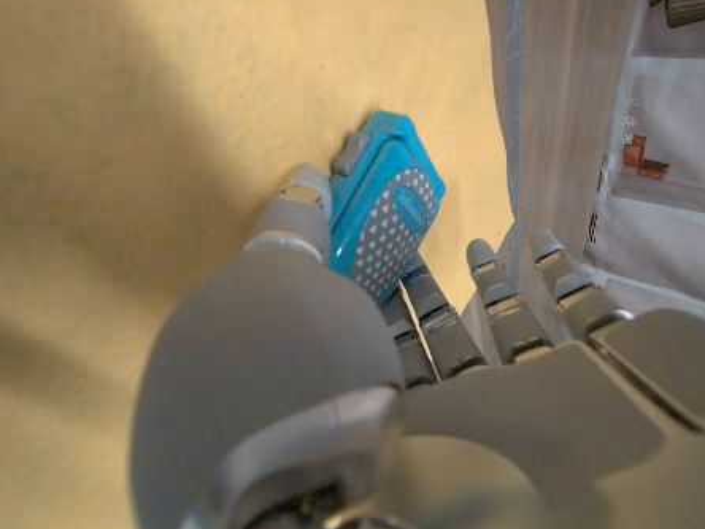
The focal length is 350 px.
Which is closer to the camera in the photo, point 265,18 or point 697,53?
point 265,18

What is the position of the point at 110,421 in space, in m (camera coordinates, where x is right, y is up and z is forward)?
(-0.082, -0.050, 0.132)

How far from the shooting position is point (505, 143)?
263 mm

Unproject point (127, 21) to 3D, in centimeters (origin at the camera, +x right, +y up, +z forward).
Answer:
(-5.6, 5.6, 10.0)

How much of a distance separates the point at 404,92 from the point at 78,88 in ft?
0.401

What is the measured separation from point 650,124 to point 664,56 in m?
0.078

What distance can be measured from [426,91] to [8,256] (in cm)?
16.7

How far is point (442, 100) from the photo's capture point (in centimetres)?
19.0

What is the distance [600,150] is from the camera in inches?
17.82

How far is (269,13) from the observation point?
12.0 cm

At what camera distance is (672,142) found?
408mm

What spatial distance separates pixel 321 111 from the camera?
0.145m

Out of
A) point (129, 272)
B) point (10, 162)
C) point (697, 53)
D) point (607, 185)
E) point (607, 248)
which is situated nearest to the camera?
point (10, 162)

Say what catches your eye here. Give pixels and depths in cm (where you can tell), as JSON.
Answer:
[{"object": "blue flip phone", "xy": [391, 207]}, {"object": "felt", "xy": [86, 173], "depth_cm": 10.5}]

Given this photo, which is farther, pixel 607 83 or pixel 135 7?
pixel 607 83

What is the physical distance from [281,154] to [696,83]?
1.595 feet

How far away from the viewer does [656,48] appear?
364 mm

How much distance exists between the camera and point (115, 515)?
0.145 meters
